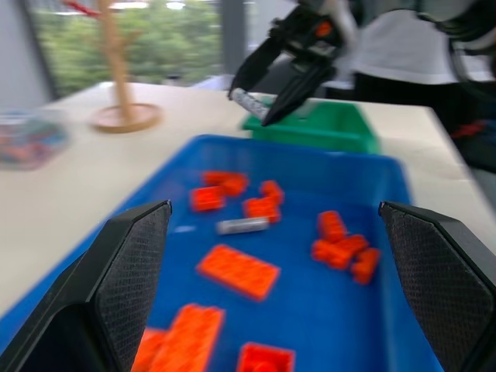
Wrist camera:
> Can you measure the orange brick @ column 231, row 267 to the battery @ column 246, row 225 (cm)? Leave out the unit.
5
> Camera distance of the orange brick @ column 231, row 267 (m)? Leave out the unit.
0.26
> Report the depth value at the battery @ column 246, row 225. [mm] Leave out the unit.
299
